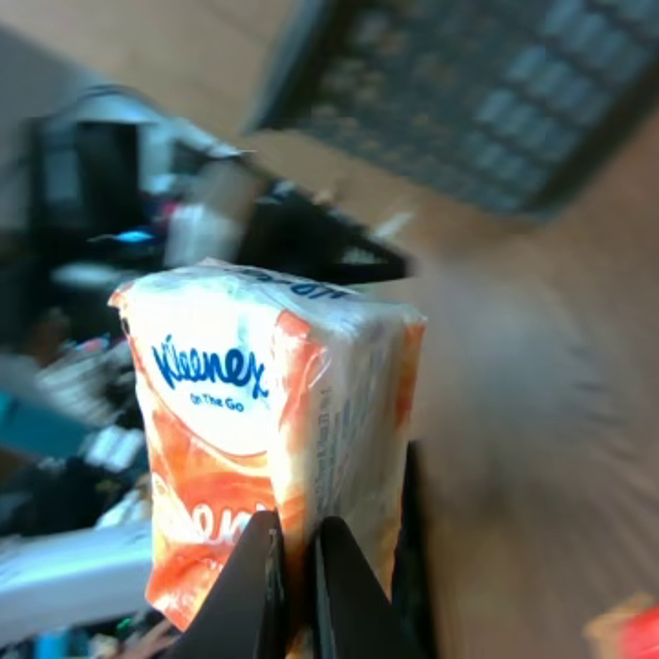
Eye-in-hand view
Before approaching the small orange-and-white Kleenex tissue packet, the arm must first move 0.4 cm to the left and 3.2 cm up.
